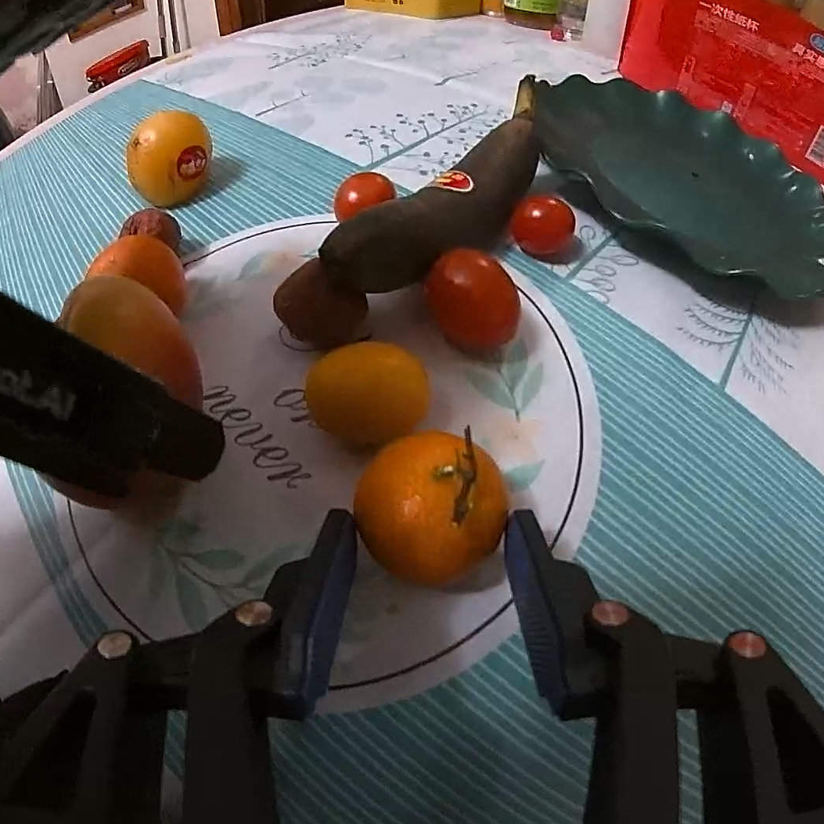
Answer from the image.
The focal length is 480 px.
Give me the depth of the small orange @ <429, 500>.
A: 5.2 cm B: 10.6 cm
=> B
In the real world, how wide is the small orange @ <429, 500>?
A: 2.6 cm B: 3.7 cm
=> B
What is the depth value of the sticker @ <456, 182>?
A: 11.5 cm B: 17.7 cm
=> B
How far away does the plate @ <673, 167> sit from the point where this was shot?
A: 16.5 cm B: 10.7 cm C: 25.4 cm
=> C
